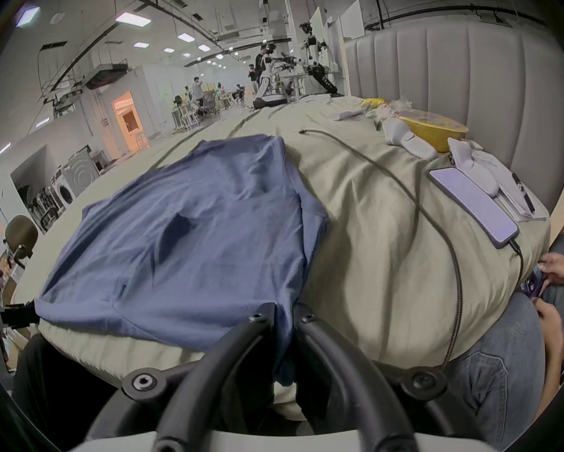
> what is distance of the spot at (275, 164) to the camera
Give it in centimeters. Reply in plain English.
I'd estimate 29.1 cm.
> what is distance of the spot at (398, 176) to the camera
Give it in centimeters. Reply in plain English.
I'd estimate 23.2 cm.
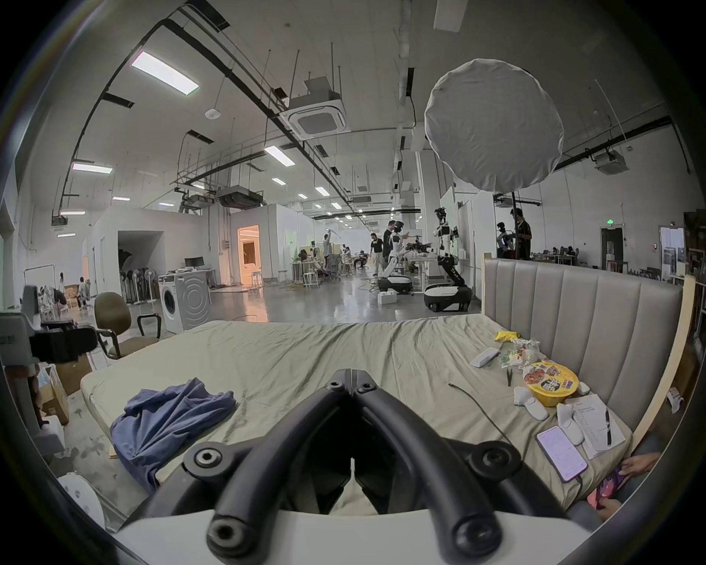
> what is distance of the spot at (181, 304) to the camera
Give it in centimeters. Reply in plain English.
I'd estimate 211.5 cm.
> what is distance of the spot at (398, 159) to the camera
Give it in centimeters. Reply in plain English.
I'd estimate 655.6 cm.
